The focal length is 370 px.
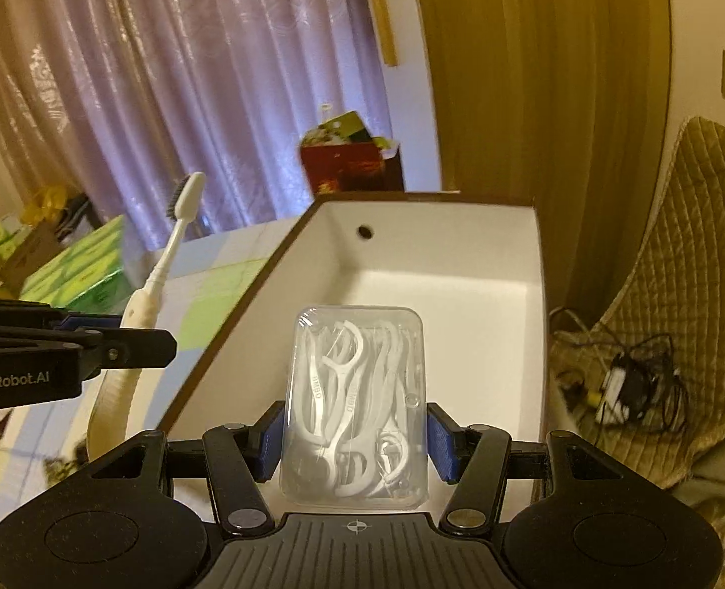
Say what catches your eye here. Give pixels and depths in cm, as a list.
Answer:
- green package [82, 274]: 47.5 cm

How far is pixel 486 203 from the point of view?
0.369 metres

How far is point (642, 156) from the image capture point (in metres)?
0.564

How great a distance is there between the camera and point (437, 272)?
0.453 metres

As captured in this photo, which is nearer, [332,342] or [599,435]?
[332,342]

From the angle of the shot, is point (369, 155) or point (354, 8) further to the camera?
point (354, 8)

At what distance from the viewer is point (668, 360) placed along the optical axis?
21.01 inches

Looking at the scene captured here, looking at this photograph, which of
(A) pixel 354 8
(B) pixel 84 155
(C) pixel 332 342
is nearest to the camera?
(C) pixel 332 342

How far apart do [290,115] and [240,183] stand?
1.146 feet

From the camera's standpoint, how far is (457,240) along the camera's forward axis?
0.413m

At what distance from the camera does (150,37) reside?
97.9 centimetres

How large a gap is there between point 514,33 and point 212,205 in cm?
136.1

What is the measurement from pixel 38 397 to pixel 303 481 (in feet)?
0.312

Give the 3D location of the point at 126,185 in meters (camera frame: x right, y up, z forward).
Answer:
(-1.006, 0.488, 1.337)

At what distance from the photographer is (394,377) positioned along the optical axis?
13.4cm

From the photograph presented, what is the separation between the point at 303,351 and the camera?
5.51 inches

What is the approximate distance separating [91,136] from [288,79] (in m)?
0.873

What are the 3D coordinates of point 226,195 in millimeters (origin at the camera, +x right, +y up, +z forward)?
(-565, 424, 1474)
